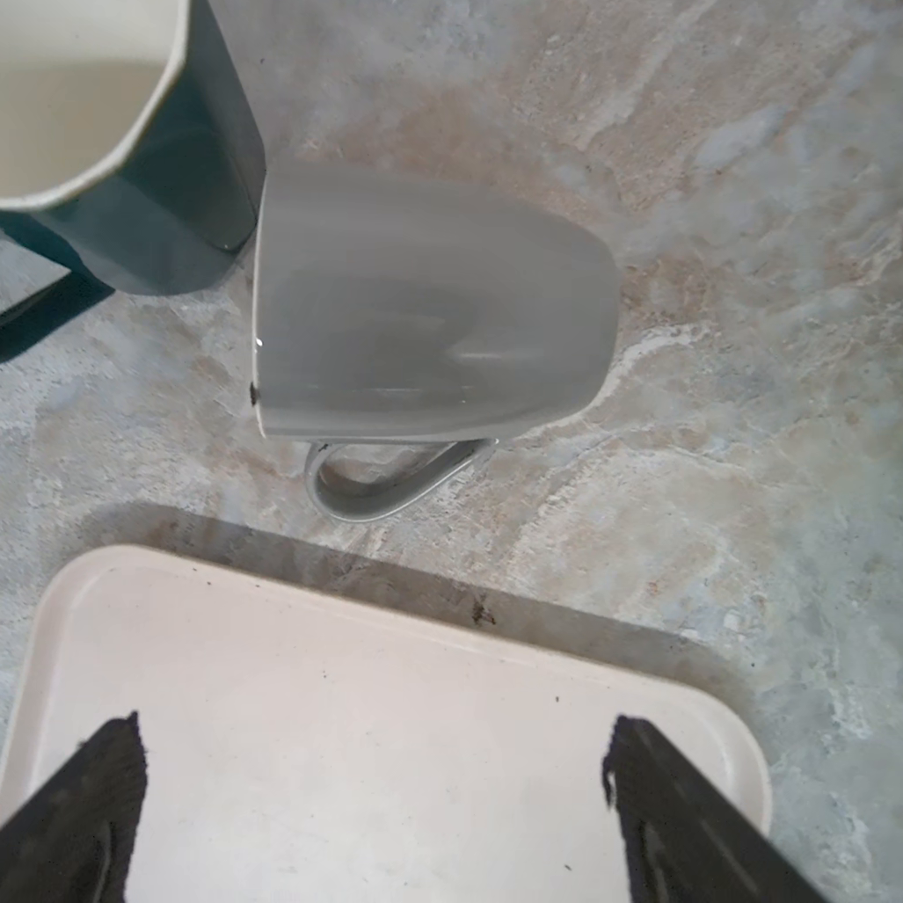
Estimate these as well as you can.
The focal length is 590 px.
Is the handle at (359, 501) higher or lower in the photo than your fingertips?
Higher.

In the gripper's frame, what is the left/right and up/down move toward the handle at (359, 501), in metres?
left: 0.003, down: 0.042

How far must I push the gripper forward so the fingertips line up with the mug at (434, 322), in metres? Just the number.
0.098

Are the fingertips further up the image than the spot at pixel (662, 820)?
Yes.

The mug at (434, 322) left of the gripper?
No.

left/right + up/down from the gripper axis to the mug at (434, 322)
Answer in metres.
right: 0.019, up: 0.035

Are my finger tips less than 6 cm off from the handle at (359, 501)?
No.

